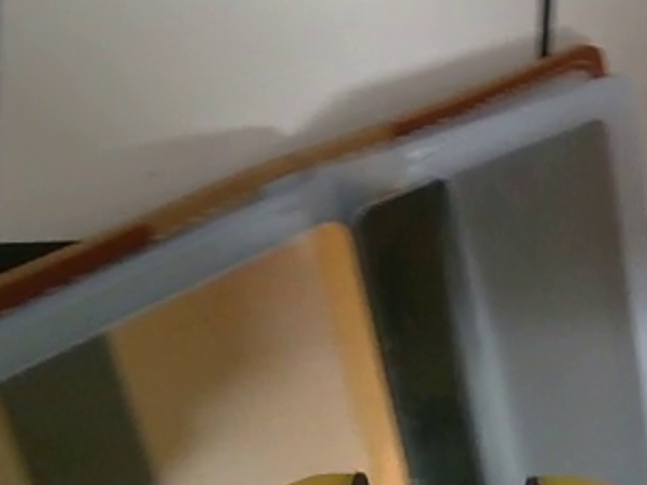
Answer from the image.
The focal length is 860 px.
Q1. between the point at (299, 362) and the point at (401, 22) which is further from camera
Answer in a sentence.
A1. Of the pair the point at (299, 362) and the point at (401, 22), the one farther out is the point at (401, 22).

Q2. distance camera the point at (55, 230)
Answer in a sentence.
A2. The camera sees the point at (55, 230) at a depth of 10.9 centimeters.

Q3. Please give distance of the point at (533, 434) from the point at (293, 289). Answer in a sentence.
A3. The 3D distance between the point at (533, 434) and the point at (293, 289) comes to 5.8 centimeters.

